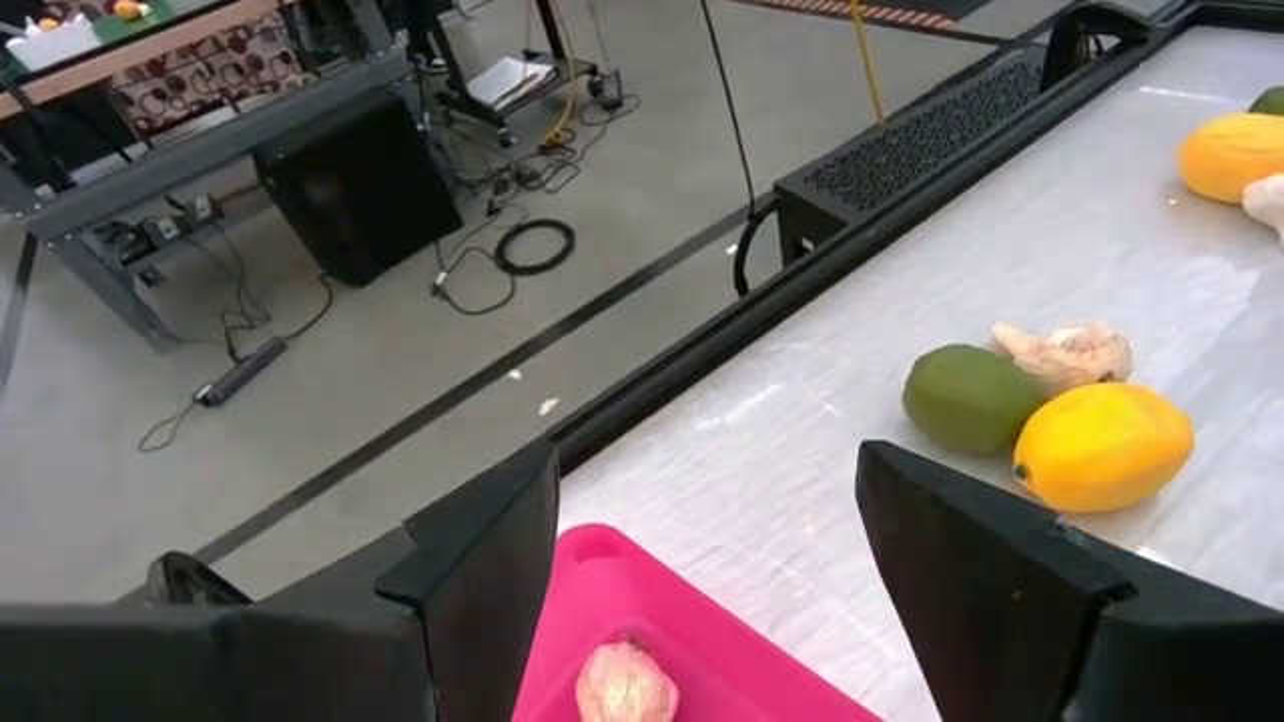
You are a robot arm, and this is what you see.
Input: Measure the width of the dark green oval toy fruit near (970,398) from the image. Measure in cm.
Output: 5
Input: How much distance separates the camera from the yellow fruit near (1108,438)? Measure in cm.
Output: 26
